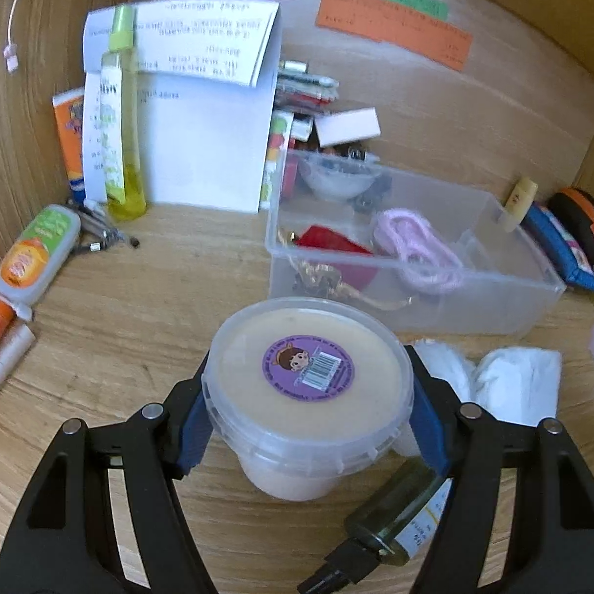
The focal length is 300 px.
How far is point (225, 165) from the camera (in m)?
0.28
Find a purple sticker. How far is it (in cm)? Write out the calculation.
Position in the image: (306, 367)
Edge pixels: (262, 368), (354, 368)
Apparent span = 354 - 262 = 92 px
Actual span ~ 2.9 cm
Depth = focal length * actual span / apparent span = 300 * 2.9 / 92 = 9.5 cm
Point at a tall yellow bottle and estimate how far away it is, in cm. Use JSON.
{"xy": [126, 202], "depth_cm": 25.4}
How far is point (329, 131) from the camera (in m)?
0.31
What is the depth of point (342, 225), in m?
0.33
